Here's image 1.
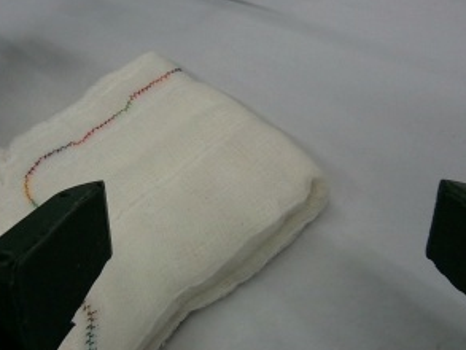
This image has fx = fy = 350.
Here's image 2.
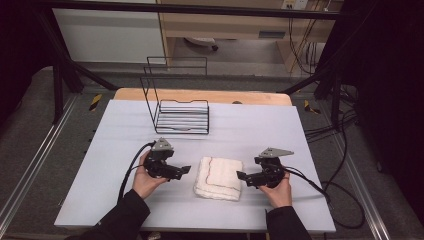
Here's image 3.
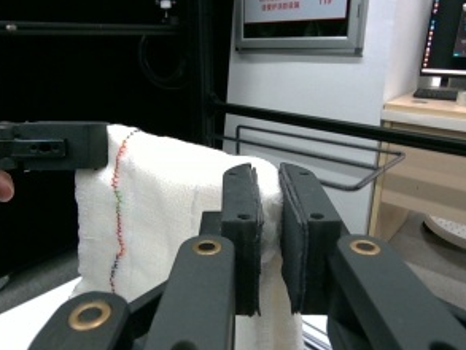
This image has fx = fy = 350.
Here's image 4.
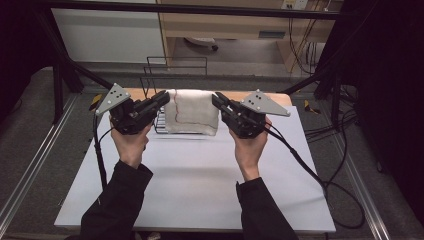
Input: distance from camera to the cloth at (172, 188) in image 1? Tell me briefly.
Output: Maybe 14.4 centimeters.
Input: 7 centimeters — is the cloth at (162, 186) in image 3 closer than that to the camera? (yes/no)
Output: no
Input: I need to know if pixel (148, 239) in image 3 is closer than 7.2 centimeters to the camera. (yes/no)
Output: no
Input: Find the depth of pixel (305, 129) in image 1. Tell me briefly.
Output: Around 16.9 centimeters.
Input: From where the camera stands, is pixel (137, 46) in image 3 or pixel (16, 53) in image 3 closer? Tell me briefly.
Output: pixel (16, 53) in image 3
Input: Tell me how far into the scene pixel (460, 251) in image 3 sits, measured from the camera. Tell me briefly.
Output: 165.4 centimeters from the camera.
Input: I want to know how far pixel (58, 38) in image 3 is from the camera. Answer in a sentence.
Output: The depth is 120.1 centimeters.
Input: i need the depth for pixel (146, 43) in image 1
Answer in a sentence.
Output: Its depth is about 24.2 centimeters.
